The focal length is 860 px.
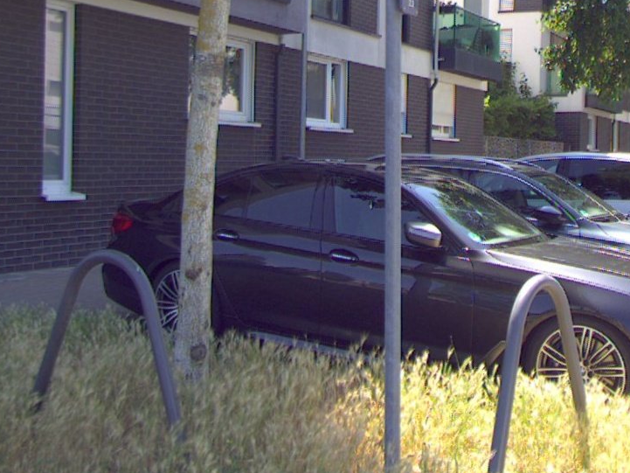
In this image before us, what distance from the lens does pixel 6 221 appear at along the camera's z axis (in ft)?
32.0

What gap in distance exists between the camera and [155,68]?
456 inches

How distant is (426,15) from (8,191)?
11.2 meters

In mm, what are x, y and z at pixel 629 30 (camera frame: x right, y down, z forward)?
(5373, -3378, 14100)

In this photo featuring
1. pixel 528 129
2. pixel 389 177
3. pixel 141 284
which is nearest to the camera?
pixel 389 177

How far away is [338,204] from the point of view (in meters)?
7.58

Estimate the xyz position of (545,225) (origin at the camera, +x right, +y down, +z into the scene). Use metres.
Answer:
(1.86, -0.09, 6.80)

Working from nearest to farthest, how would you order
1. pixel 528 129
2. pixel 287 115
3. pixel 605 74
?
pixel 287 115 → pixel 605 74 → pixel 528 129

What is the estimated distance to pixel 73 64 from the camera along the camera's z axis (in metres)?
10.4

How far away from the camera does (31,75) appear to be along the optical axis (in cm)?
990

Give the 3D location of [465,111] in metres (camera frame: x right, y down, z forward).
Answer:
(3.70, -2.95, 20.72)

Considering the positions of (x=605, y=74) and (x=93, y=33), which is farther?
(x=605, y=74)

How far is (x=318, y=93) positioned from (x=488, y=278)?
10.5m

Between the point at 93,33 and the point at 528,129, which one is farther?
the point at 528,129

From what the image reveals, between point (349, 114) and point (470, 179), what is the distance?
9.41 metres

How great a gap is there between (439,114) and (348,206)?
1248 cm

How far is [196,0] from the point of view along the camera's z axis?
4.20m

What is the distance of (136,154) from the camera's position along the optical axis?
37.5 feet

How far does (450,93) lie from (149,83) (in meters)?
10.1

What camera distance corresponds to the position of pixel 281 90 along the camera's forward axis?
1403 cm

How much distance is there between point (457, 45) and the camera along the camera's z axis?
18.5 meters

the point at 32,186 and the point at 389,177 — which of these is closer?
the point at 389,177

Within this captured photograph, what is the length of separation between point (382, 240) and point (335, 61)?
12.9 metres
